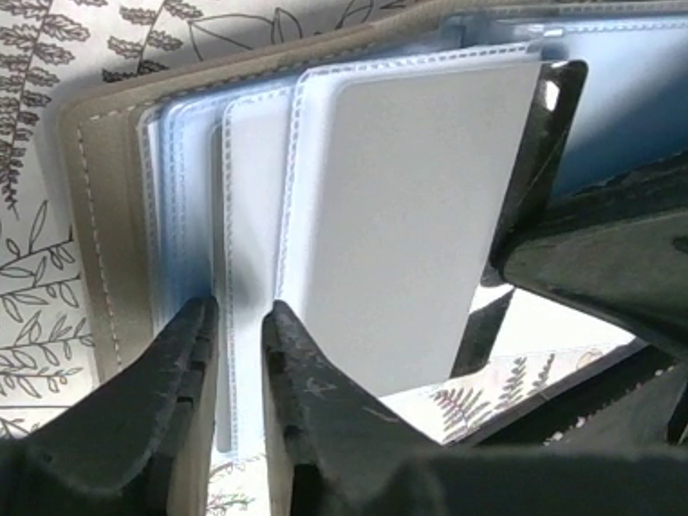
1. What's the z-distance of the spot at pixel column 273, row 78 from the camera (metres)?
0.128 m.
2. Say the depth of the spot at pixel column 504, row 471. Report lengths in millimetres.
35 mm.
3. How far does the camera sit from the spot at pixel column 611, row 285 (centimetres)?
17.5 cm.
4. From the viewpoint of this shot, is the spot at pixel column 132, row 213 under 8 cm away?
No.
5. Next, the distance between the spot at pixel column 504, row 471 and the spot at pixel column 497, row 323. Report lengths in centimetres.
16.5 cm.
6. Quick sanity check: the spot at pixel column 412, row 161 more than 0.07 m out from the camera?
Yes.
